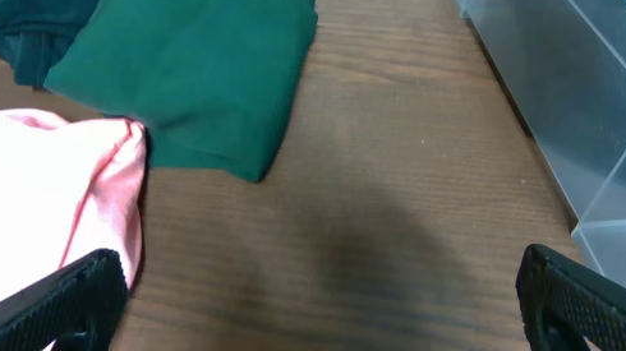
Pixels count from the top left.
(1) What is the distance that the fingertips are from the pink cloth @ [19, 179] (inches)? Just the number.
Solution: 7.0
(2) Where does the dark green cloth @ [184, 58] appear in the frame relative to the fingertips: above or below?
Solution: above
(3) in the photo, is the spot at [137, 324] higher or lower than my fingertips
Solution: lower
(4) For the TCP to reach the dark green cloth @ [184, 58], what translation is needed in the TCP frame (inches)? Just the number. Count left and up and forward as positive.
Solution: [+2.8, +0.0, +6.3]
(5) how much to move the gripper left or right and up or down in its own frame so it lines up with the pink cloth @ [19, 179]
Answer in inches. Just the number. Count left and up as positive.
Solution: [+5.6, -1.6]
